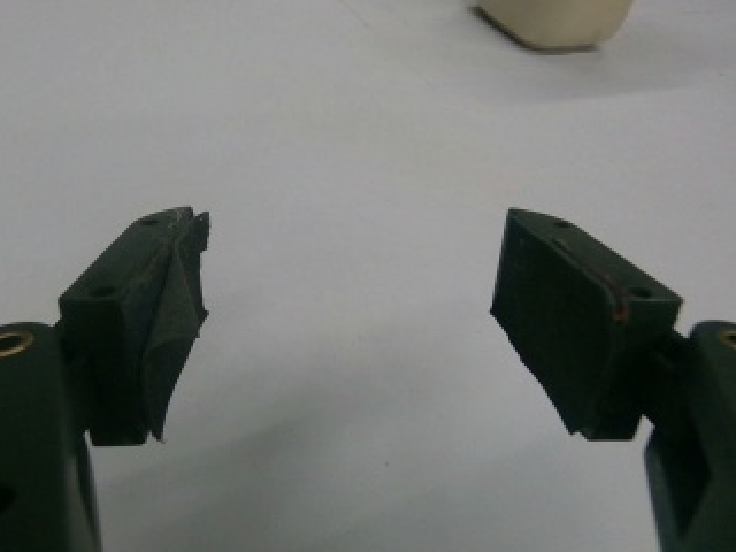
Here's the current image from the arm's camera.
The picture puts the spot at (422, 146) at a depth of 9.0 inches.
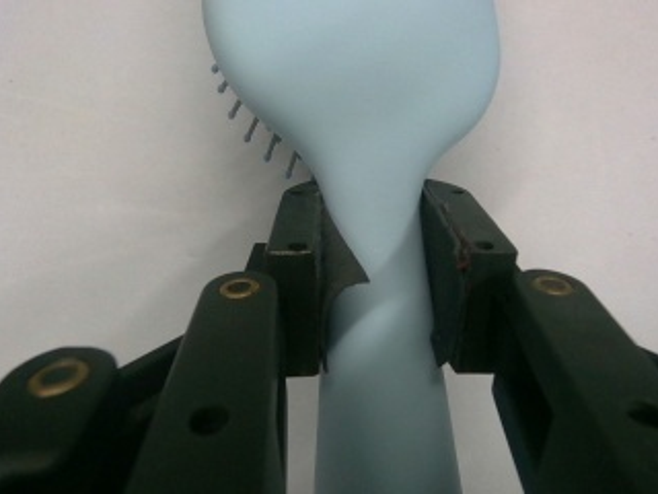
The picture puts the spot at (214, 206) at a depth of 5.7 inches.
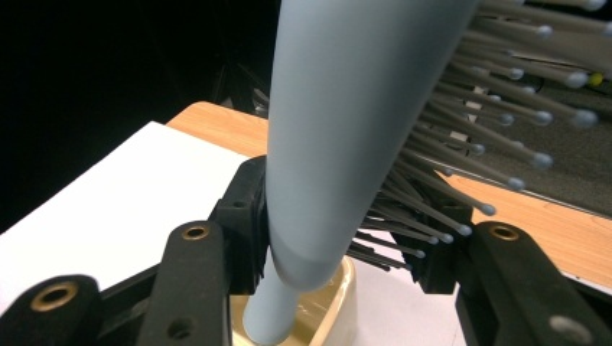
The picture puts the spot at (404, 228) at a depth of 3.3 inches.
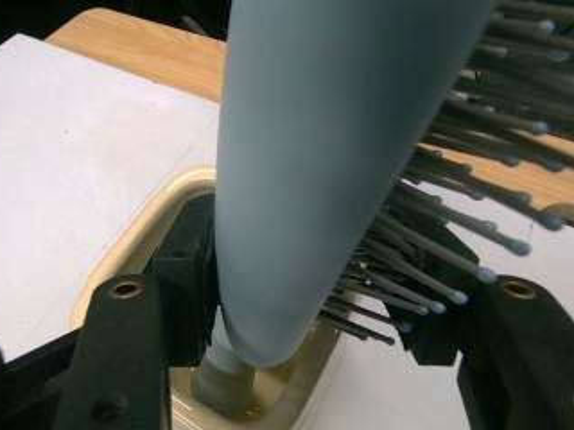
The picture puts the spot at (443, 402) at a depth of 7.9 inches.
